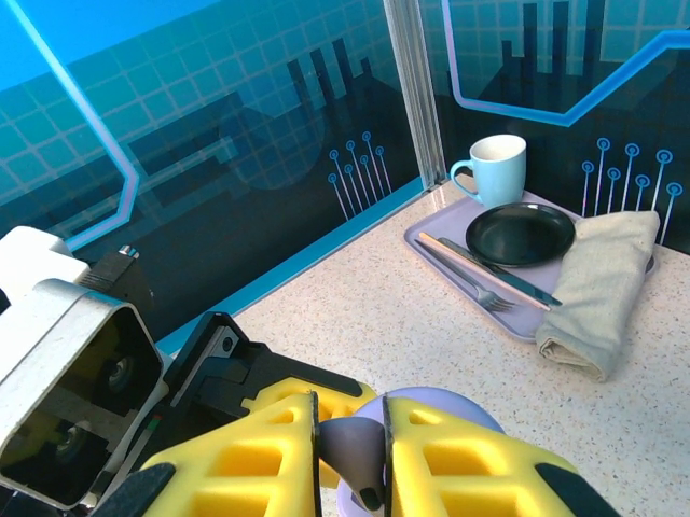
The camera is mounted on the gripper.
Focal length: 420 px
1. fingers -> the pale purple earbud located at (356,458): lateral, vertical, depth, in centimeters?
Right: 0.1 cm, then down: 0.1 cm, then back: 1.0 cm
